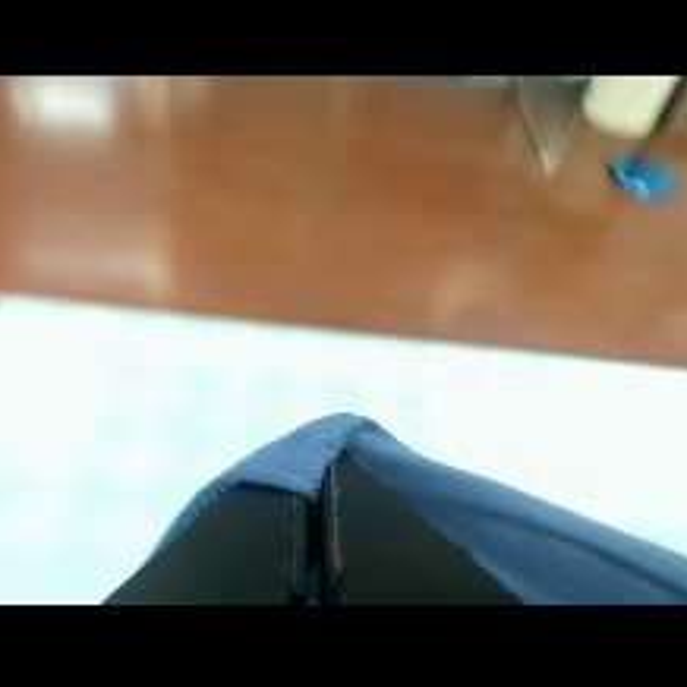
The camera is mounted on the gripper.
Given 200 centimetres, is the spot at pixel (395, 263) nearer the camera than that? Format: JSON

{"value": true}

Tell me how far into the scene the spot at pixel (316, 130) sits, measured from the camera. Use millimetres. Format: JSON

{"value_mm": 1086}

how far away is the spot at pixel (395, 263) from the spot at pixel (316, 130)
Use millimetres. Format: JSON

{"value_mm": 279}

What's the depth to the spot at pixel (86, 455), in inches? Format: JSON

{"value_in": 27.0}

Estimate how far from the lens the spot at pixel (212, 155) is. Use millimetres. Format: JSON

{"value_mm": 1009}

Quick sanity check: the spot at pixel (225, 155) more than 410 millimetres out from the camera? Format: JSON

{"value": true}

